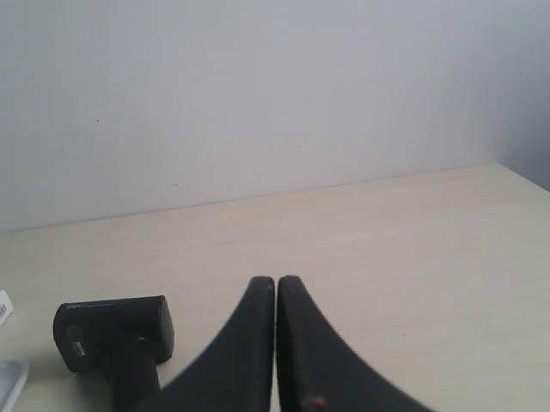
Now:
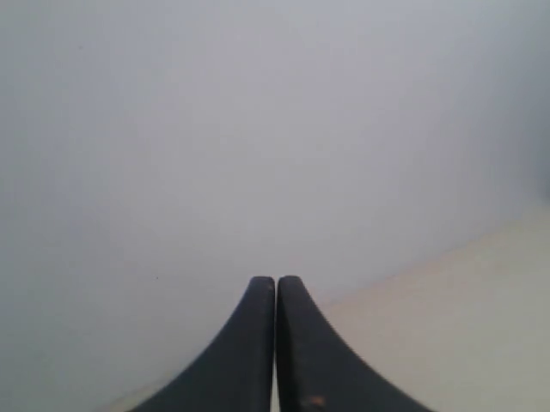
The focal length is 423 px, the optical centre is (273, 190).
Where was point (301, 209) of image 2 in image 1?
[262, 89]
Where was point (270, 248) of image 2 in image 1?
[218, 120]
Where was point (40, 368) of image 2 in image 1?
out of view
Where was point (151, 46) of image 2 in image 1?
out of view
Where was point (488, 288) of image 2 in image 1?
[413, 214]
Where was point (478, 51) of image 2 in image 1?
out of view
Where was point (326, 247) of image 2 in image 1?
[275, 136]
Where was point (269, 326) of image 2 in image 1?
on the gripper
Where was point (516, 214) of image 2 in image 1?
[460, 156]
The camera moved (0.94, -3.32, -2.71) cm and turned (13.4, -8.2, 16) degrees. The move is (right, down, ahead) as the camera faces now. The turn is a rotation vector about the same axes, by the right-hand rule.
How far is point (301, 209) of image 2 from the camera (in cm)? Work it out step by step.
In image 1: (262, 89)
Lens distortion: small
Without the rotation = (262, 89) rotated by (-13.4, 8.2, -16) degrees = (308, 187)
Shift in y = 187 - 209 = -22 px
Pixels from centre = 187 - 190 = -3 px
Depth = (focal length · move down - pixels from centre · move ahead) / shift = (423 · (-3.32) - (-3) · (-2.71)) / (-22) = (-1404.36 - 8.13) / (-22) = -1412.49 / (-22) = 64.2 cm
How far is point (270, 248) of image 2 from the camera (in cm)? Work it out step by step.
In image 1: (218, 120)
Lens distortion: small
Without the rotation = (218, 120) rotated by (-13.4, 8.2, -16) degrees = (275, 228)
Shift in y = 228 - 248 = -20 px
Pixels from centre = 228 - 190 = 38 px
Depth = (focal length · move down - pixels from centre · move ahead) / shift = (423 · (-3.32) - 38 · (-2.71)) / (-20) = (-1404.36 - (-102.98)) / (-20) = -1301.38 / (-20) = 65.1 cm
